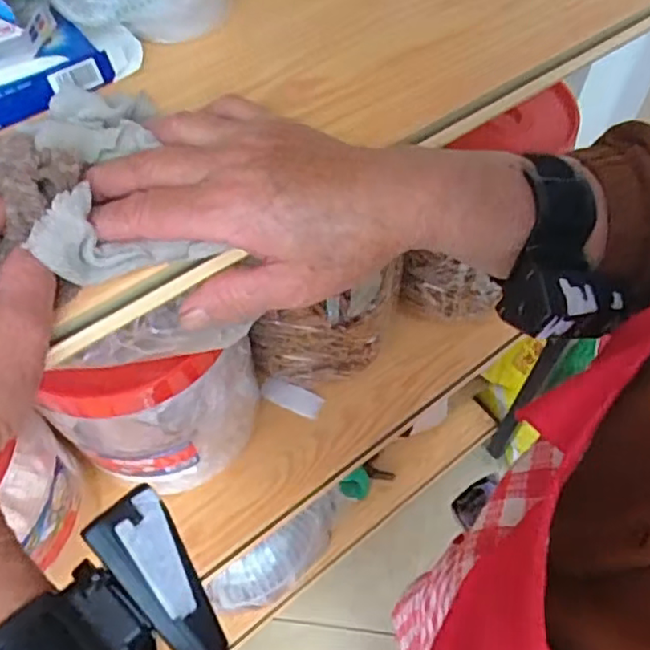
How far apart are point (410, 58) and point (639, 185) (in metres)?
0.166

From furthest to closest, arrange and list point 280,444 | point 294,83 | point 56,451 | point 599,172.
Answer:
1. point 280,444
2. point 56,451
3. point 294,83
4. point 599,172

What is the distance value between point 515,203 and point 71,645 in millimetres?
251

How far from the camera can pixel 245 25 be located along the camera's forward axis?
0.408 meters

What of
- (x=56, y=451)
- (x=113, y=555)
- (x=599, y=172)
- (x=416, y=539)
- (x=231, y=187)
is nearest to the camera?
(x=113, y=555)

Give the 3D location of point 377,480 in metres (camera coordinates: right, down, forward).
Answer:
(0.103, 0.294, 1.224)

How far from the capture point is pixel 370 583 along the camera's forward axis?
1.241m

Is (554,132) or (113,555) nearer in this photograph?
(113,555)

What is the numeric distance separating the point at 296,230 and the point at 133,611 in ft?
0.527

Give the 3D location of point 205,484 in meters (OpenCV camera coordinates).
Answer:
(-0.135, 0.180, 0.745)

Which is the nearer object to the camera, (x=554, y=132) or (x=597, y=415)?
(x=597, y=415)

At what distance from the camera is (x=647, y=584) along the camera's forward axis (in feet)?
0.659

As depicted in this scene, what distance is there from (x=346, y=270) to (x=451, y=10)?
0.787 feet

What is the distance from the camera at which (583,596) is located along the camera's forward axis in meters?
0.225

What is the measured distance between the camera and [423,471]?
1.243 meters

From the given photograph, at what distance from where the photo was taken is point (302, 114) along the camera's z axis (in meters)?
0.370

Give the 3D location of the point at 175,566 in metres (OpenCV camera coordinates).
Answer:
(-0.056, 0.091, 0.252)

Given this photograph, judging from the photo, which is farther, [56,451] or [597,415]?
[56,451]

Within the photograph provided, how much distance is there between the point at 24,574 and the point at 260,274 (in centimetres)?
14.9

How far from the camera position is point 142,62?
0.384 meters

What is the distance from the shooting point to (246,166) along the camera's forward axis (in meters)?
0.285

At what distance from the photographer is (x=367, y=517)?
4.008ft

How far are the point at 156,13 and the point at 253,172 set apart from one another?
0.163 metres
